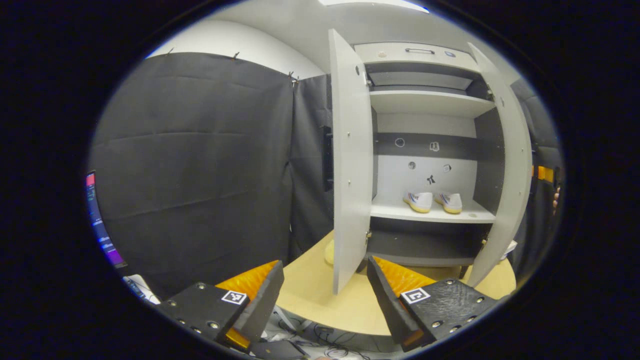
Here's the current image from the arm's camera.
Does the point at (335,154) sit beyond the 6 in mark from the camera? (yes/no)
yes
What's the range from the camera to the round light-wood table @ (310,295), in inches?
roughly 19.3 in
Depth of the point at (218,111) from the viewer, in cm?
roughly 71.3 cm
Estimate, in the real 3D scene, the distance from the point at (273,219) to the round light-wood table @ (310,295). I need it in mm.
roughly 753 mm
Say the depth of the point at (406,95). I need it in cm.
roughly 44.7 cm
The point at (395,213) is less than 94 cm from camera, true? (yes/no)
yes
